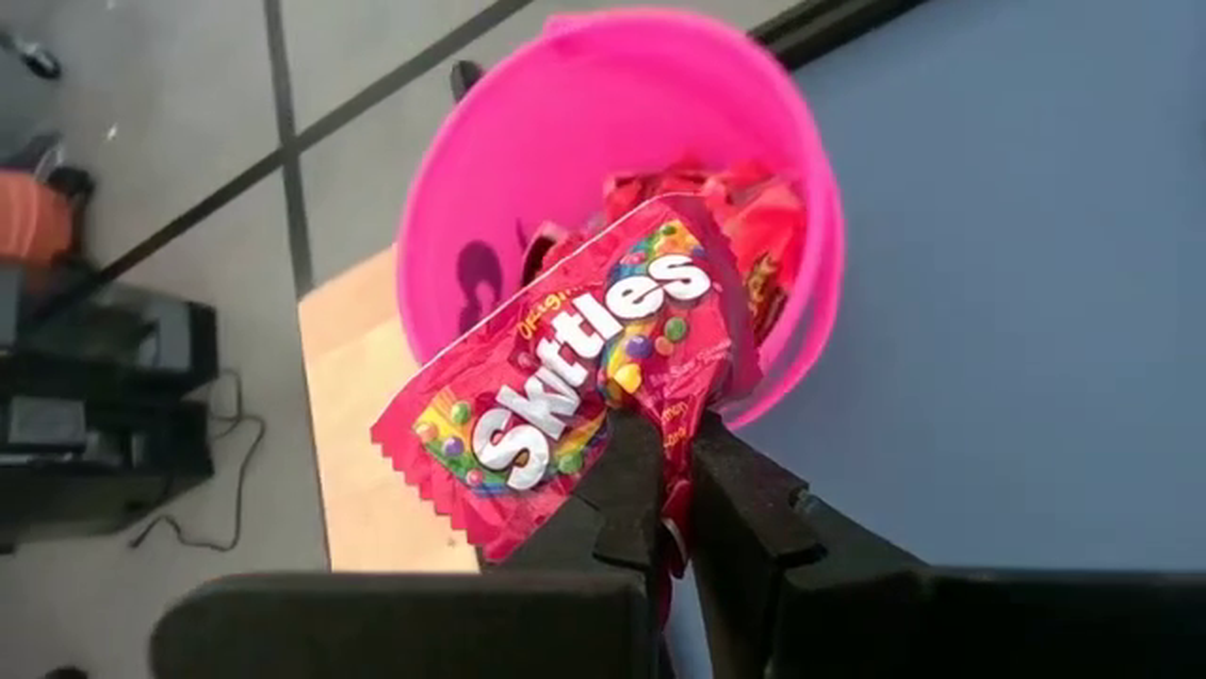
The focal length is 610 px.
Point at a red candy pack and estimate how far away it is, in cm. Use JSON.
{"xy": [622, 332], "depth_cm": 10.8}
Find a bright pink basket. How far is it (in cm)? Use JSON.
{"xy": [637, 87], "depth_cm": 22.8}
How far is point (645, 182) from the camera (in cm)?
26.2
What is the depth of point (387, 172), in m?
1.61
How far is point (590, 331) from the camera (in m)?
0.11
